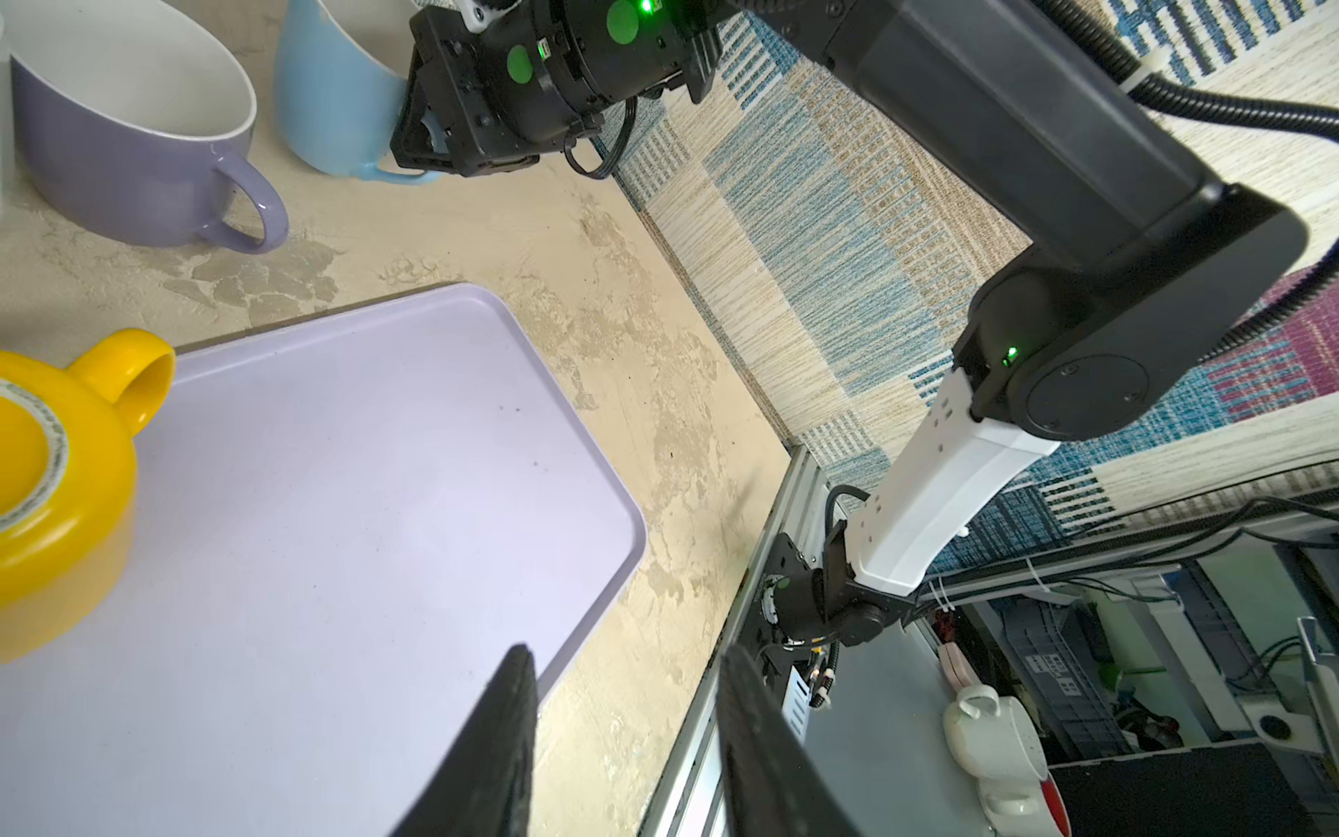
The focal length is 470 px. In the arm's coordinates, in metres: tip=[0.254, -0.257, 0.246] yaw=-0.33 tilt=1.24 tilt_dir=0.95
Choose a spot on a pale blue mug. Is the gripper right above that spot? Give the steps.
Pale blue mug: pixel (346, 42)
Spot straight below the gripper: (335, 752)
Offset right in the picture ≈ -0.135 m, ignoring height (the point only appears right of the landing spot because of the viewpoint)
Offset up in the picture ≈ 0.296 m
Picture right, in the arm's axes = (cos(yaw), sin(yaw)) = (cos(-0.33), sin(-0.33)) = (0.946, -0.324)
Picture up, in the arm's axes = (-sin(yaw), cos(yaw)) = (0.324, 0.946)
Move = offset right * picture right + offset up * picture up = -0.135 * (0.946, -0.324) + 0.296 * (0.324, 0.946) = (-0.032, 0.324) m
New position = tip + move = (0.254, -0.257) + (-0.032, 0.324) = (0.222, 0.067) m
Length of the move = sqrt((-0.032)^2 + 0.324^2) = 0.326 m
Lined up (within 0.02 m)? 0.326 >= 0.02, so no
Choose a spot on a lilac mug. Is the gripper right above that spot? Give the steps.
Lilac mug: pixel (132, 91)
Spot straight below the gripper: (335, 752)
Offset right in the picture ≈ -0.216 m
Offset up in the picture ≈ 0.275 m
Picture right, in the arm's axes = (cos(yaw), sin(yaw)) = (cos(-0.33), sin(-0.33)) = (0.946, -0.324)
Picture up, in the arm's axes = (-sin(yaw), cos(yaw)) = (0.324, 0.946)
Move = offset right * picture right + offset up * picture up = -0.216 * (0.946, -0.324) + 0.275 * (0.324, 0.946) = (-0.115, 0.330) m
New position = tip + move = (0.254, -0.257) + (-0.115, 0.330) = (0.139, 0.073) m
Length of the move = sqrt((-0.115)^2 + 0.330^2) = 0.349 m
Lined up (within 0.02 m)? 0.349 >= 0.02, so no
